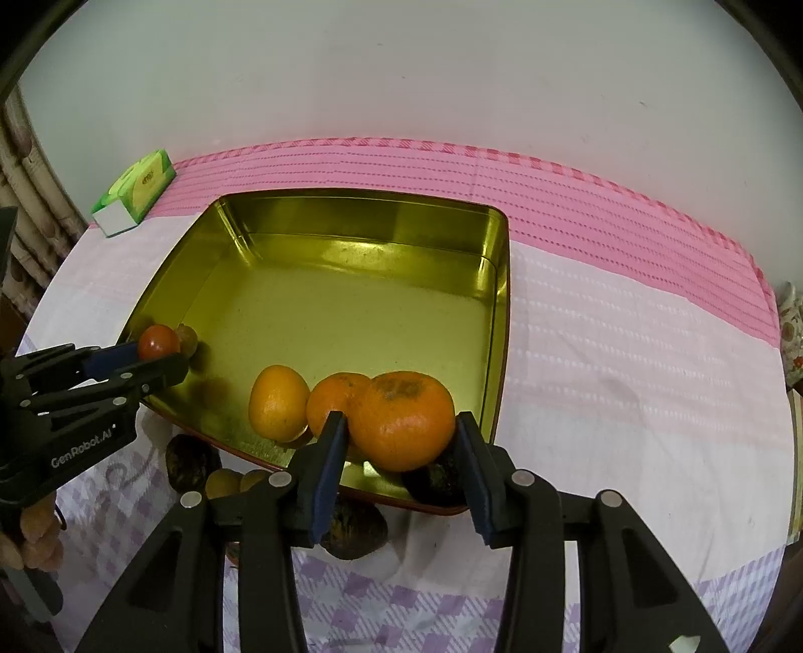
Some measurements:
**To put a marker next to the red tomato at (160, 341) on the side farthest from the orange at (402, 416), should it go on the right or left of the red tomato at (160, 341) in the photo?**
Left.

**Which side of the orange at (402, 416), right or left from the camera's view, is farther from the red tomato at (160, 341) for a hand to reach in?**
Right.

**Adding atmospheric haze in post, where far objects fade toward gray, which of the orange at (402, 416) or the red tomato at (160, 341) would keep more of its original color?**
The orange.

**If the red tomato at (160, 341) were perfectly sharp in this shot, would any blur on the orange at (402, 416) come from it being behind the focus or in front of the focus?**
In front of the focus.

